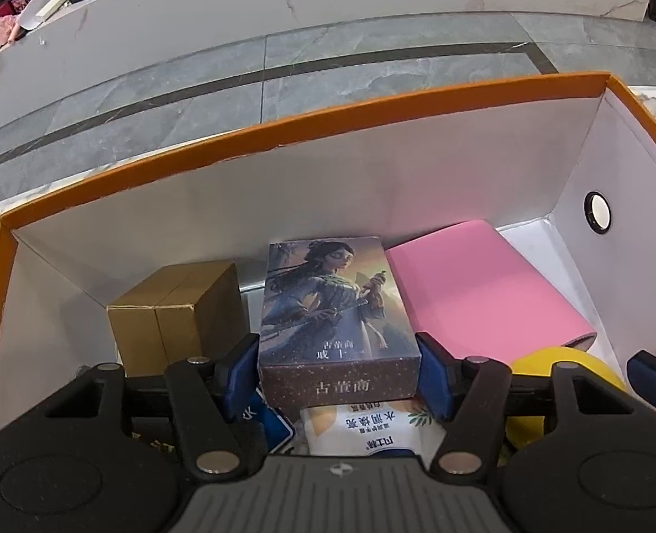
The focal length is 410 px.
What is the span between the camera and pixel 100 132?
1.042 meters

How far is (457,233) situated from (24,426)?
0.210m

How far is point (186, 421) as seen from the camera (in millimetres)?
74

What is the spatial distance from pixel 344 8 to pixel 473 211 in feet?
3.709

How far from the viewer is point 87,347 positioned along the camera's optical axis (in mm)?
205

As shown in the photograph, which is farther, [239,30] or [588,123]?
[239,30]

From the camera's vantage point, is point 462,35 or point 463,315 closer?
point 463,315

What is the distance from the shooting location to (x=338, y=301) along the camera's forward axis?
0.147 meters

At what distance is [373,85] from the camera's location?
37.36 inches

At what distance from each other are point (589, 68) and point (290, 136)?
119.2 cm

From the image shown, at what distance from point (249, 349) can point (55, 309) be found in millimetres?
132

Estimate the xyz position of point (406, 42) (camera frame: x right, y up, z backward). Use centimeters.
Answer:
(21.9, 62.8, -102.8)

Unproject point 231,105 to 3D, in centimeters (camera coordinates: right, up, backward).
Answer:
(-25.0, 41.2, -98.7)

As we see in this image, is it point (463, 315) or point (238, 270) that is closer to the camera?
point (463, 315)

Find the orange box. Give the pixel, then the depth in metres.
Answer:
[283,135], 0.149 metres

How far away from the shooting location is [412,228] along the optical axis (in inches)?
8.60

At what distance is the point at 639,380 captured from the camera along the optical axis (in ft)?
0.381

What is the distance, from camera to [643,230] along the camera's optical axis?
15.0cm

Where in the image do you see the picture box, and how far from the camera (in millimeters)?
(339, 312), 143 millimeters
